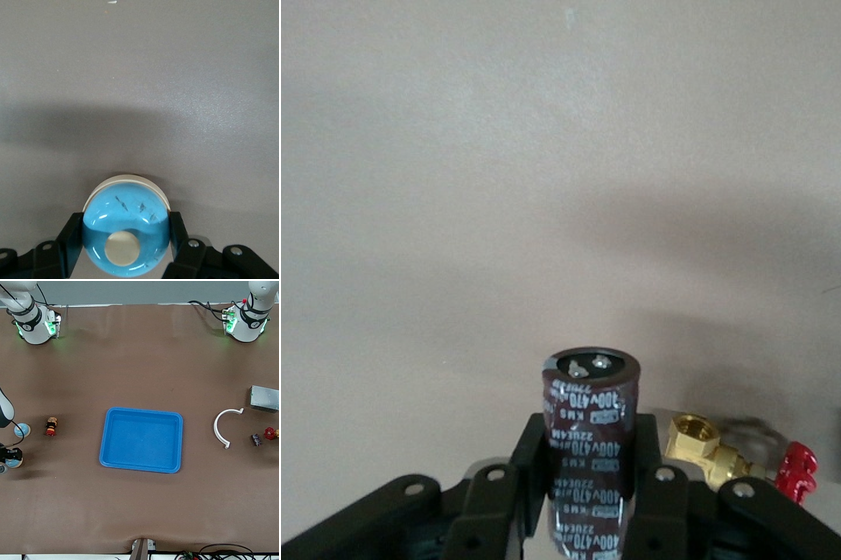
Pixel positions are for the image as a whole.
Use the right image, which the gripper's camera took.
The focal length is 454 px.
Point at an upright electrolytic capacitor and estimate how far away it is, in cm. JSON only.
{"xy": [589, 448], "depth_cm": 12.8}
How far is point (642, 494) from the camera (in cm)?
11.1
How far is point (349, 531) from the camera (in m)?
0.096
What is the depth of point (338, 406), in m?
0.274
